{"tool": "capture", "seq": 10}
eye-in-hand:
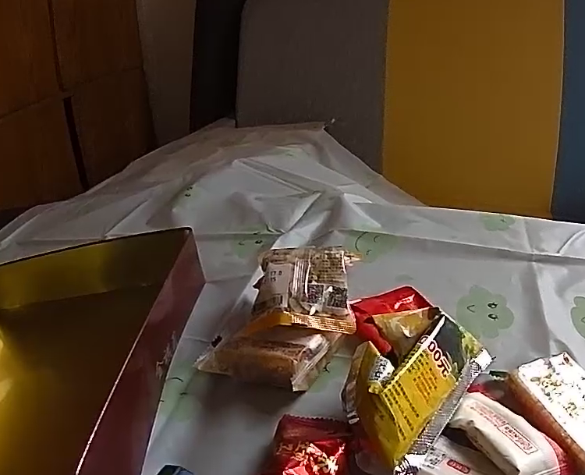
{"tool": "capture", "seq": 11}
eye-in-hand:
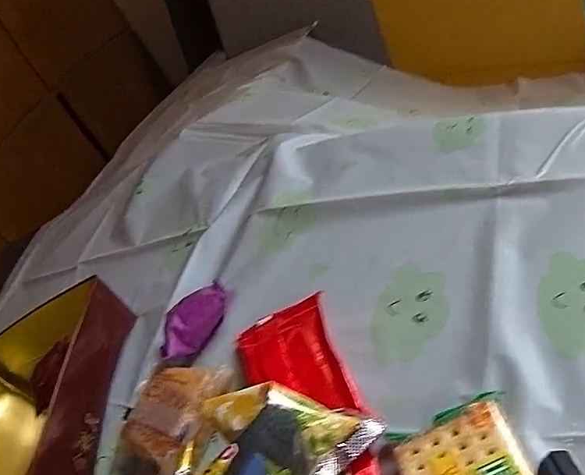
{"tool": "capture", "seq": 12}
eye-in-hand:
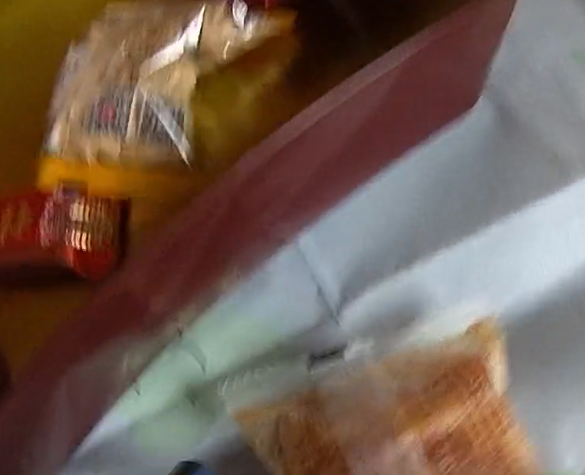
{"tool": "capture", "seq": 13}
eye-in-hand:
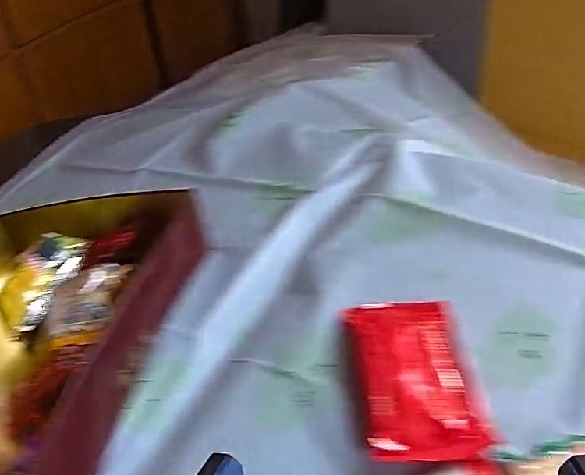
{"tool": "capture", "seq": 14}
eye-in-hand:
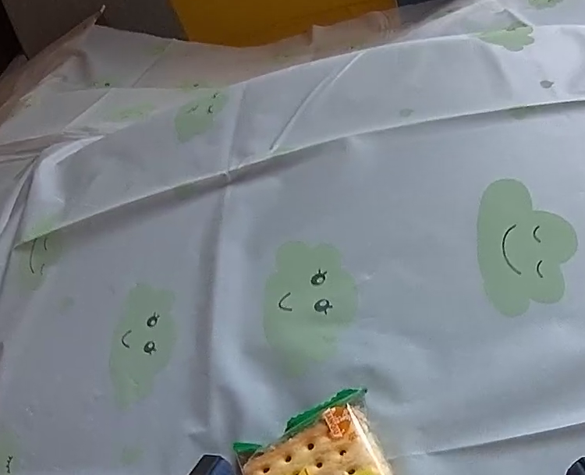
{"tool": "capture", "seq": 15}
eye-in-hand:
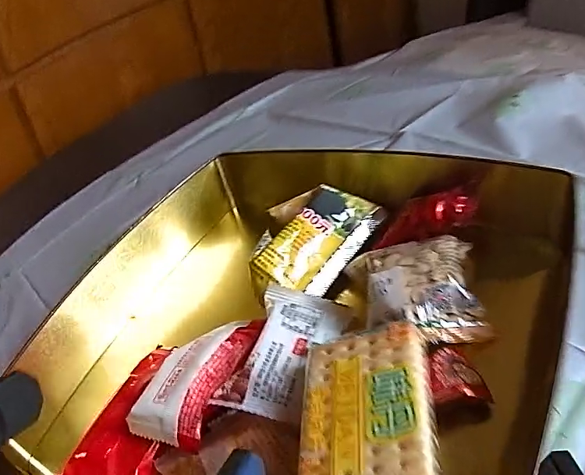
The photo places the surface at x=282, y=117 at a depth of 53.5 cm.
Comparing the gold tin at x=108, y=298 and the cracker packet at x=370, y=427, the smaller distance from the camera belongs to the cracker packet.
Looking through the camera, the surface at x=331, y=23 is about 117.1 cm away.
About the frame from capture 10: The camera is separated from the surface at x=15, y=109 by 106.7 cm.
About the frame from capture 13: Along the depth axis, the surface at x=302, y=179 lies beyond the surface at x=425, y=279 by 12.1 cm.
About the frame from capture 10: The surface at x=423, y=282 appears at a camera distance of 38.1 cm.
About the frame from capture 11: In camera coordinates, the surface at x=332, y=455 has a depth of 19.1 cm.
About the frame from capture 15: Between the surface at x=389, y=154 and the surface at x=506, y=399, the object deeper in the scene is the surface at x=389, y=154.
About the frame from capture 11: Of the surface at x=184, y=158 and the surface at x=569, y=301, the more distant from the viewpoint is the surface at x=184, y=158.
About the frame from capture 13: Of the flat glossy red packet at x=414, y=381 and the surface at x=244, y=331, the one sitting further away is the surface at x=244, y=331.
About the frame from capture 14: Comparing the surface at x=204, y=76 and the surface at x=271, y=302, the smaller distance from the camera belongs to the surface at x=271, y=302.
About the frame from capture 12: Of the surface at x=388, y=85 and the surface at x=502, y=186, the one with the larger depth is the surface at x=502, y=186.
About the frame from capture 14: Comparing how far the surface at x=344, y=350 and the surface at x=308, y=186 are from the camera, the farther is the surface at x=308, y=186.
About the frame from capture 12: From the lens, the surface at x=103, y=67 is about 13.2 cm away.
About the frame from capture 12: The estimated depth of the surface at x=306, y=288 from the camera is 13.0 cm.
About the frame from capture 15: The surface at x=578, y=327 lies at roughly 20.2 cm from the camera.
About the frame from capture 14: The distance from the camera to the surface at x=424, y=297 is 19.1 cm.
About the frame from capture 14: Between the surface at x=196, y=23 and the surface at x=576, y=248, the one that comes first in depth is the surface at x=576, y=248.
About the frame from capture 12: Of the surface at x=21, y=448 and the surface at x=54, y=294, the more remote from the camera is the surface at x=54, y=294.
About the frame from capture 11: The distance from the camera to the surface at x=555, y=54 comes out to 70.4 cm.
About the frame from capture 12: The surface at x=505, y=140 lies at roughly 14.2 cm from the camera.
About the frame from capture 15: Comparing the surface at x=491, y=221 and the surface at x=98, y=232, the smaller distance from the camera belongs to the surface at x=491, y=221.
